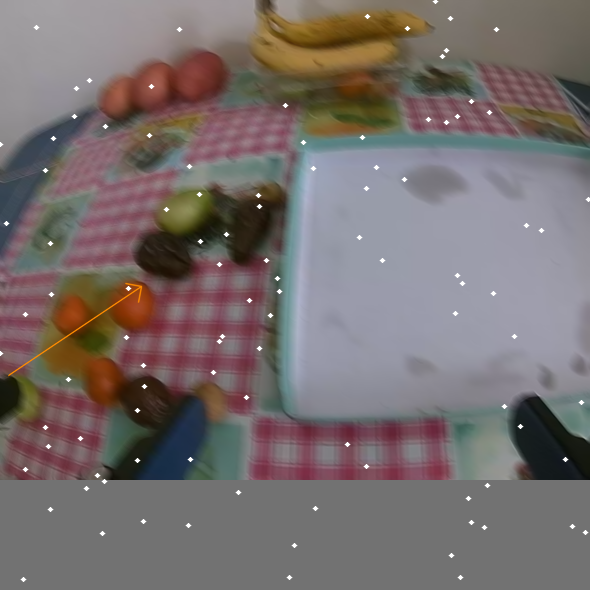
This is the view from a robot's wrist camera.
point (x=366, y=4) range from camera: 436 mm
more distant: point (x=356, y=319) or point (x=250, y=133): point (x=250, y=133)
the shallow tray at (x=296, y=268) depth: 258 mm
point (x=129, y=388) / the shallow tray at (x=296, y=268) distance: 147 mm
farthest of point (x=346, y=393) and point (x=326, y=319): point (x=326, y=319)
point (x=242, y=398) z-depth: 217 mm
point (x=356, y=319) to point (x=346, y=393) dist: 51 mm
